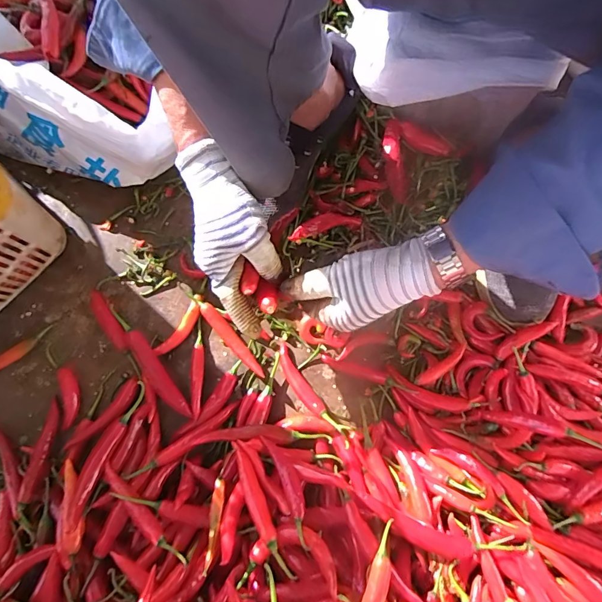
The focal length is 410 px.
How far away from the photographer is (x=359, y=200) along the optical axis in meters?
0.53

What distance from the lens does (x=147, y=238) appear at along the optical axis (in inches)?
21.69

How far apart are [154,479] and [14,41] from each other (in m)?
0.53

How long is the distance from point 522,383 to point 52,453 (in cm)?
56.2

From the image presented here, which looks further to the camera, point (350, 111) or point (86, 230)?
point (86, 230)

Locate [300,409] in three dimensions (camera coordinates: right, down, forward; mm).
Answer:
(-2, 134, 507)

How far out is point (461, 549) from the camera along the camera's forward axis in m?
0.41

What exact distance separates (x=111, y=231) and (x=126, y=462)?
0.30 m

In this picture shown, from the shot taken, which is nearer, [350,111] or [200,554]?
[200,554]

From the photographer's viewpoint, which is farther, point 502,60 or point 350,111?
point 350,111

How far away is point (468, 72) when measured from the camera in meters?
0.40

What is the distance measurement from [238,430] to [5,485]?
281 mm

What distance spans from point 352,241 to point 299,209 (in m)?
0.08

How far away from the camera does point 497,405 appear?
0.49 metres

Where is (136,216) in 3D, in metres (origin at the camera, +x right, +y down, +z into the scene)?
(-0.228, -0.117, 0.555)

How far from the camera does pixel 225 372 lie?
519mm

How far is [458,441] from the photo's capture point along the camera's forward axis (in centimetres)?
46.7

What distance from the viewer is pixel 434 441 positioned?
1.563ft

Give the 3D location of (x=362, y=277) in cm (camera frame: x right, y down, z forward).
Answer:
(5.3, -2.1, 35.6)

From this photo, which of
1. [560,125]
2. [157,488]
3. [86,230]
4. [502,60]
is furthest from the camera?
[86,230]

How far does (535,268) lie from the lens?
0.32 m

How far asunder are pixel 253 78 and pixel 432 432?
0.42 meters

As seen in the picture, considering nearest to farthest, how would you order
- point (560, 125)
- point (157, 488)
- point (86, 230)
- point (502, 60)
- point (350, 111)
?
point (560, 125), point (502, 60), point (157, 488), point (350, 111), point (86, 230)
